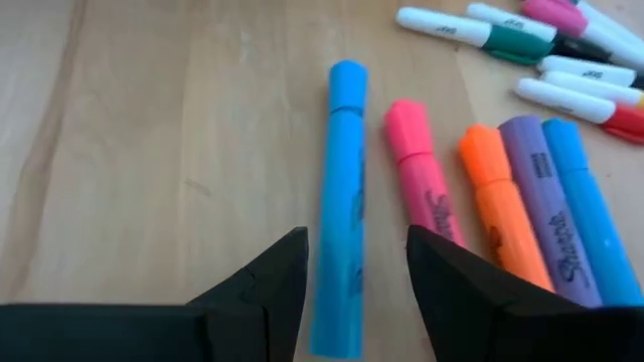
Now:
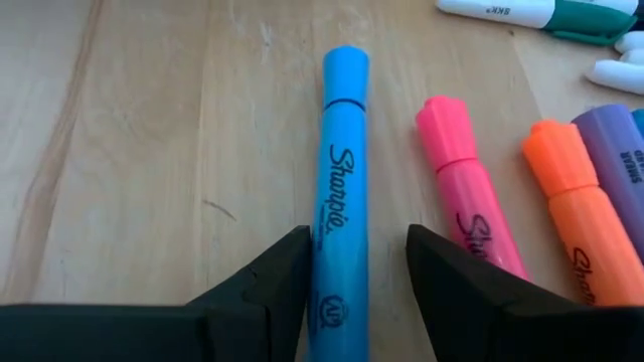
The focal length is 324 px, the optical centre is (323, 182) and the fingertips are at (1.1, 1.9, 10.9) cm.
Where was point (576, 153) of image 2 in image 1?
[498, 153]
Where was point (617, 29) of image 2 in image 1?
[539, 53]
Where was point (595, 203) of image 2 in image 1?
[509, 193]
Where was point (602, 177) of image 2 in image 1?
[516, 172]
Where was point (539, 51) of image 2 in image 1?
[478, 66]
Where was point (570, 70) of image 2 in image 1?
[502, 84]
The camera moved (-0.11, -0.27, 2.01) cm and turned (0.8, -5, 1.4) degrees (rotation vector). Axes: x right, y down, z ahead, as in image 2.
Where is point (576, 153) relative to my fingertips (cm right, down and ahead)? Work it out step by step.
In image 1: (498, 153)
Lens distortion: small
Corrected for the turn = (498, 153) rotated by (-0.8, 5, -1.4) degrees = (535, 151)
Disparity in x = 535 - 576 = -41 px
Pixels from centre = 535 - 323 = 212 px
Depth = (focal length * move right - pixels from centre * move ahead) / disparity = (324 * (-0.11) - 212 * 2.01) / (-41) = (-35.64 - 426.12) / (-41) = -461.76 / (-41) = 11.3 cm
Right of the camera = (x - centre x) * depth / focal length = (576 - 323) * 11.3 / 324 = 8.8 cm
Down from the camera = (y - centre y) * depth / focal length = (153 - 182) * 11.3 / 324 = -1.0 cm
Offset = (right, down, depth) - fingertips = (8.8, -1.0, 11.3) - (1.1, 1.9, 10.9) = (7.7, -2.9, 0.4) cm
Between the fingers? no
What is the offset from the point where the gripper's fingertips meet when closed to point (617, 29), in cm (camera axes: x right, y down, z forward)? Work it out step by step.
In image 1: (539, 53)
Lens distortion: small
Corrected for the turn = (539, 53) rotated by (-0.8, 5, -1.4) degrees = (578, 44)
Disparity in x = 578 - 617 = -39 px
Pixels from centre = 578 - 323 = 255 px
Depth = (focal length * move right - pixels from centre * move ahead) / disparity = (324 * (-0.11) - 255 * 2.01) / (-39) = (-35.64 - 512.55) / (-39) = -548.19 / (-39) = 14.1 cm
Right of the camera = (x - centre x) * depth / focal length = (617 - 323) * 14.1 / 324 = 12.8 cm
Down from the camera = (y - centre y) * depth / focal length = (29 - 182) * 14.1 / 324 = -6.7 cm
Offset = (right, down, depth) - fingertips = (12.8, -6.7, 14.1) - (1.1, 1.9, 10.9) = (11.7, -8.6, 3.2) cm
Between the fingers? no
